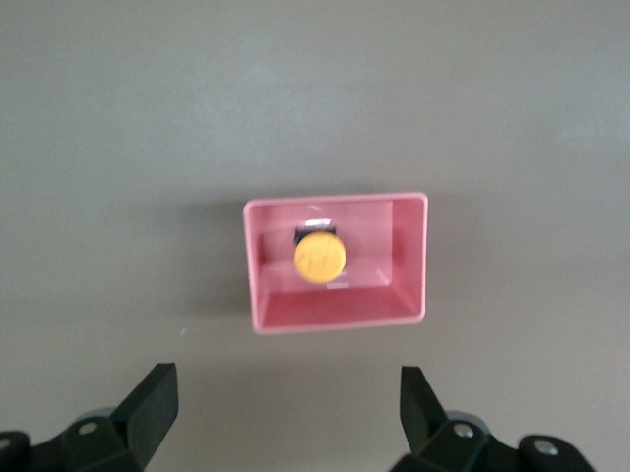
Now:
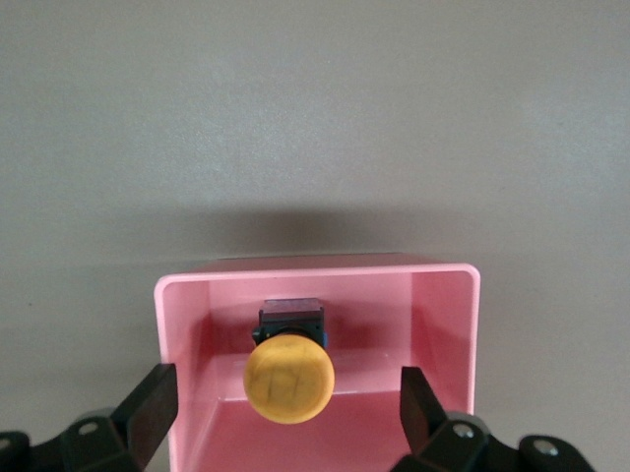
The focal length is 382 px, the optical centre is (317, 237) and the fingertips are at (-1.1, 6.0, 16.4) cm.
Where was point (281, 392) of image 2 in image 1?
[316, 264]
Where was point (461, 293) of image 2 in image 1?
[417, 212]
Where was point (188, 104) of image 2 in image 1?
[245, 97]
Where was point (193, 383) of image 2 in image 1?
[259, 272]
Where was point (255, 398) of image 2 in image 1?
[301, 268]
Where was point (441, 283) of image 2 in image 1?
[406, 207]
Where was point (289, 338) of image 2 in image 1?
[320, 234]
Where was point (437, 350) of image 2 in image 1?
[405, 254]
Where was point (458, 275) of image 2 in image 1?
[415, 200]
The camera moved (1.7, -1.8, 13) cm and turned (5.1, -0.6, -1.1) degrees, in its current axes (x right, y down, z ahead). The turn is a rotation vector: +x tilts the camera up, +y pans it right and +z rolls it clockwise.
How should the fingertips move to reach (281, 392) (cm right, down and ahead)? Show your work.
Match in image 1: (316, 264)
Lens distortion: small
Corrected for the turn = (316, 264) rotated by (-5.1, 0.6, 1.1) degrees = (319, 298)
Shift in y = 298 - 392 = -94 px
Pixels from centre = 298 - 237 = 61 px
Depth = (focal length * move down - pixels from centre * move ahead) / shift = (382 * (-1.8) - 61 * 13) / (-94) = (-687.6 - 793) / (-94) = -1480.6 / (-94) = 15.8 cm
Right of the camera = (x - centre x) * depth / focal length = (281 - 317) * 15.8 / 382 = -1.5 cm
Down from the camera = (y - centre y) * depth / focal length = (392 - 237) * 15.8 / 382 = 6.4 cm
Offset = (right, down, depth) - fingertips = (-1.5, 6.4, 15.8) - (-1.1, 6.0, 16.4) = (-0.4, 0.4, -0.6) cm
Between the fingers? yes
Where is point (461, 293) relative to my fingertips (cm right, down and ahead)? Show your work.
Match in image 1: (417, 212)
Lens distortion: small
Corrected for the turn = (417, 212) rotated by (-5.1, 0.6, 1.1) degrees = (421, 248)
Shift in y = 248 - 293 = -45 px
Pixels from centre = 248 - 237 = 11 px
Depth = (focal length * move down - pixels from centre * move ahead) / shift = (382 * (-1.8) - 11 * 13) / (-45) = (-687.6 - 143) / (-45) = -830.6 / (-45) = 18.5 cm
Right of the camera = (x - centre x) * depth / focal length = (461 - 317) * 18.5 / 382 = 7.0 cm
Down from the camera = (y - centre y) * depth / focal length = (293 - 237) * 18.5 / 382 = 2.7 cm
Offset = (right, down, depth) - fingertips = (7.0, 2.7, 18.5) - (-1.1, 6.0, 16.4) = (8.1, -3.3, 2.1) cm
Between the fingers? no
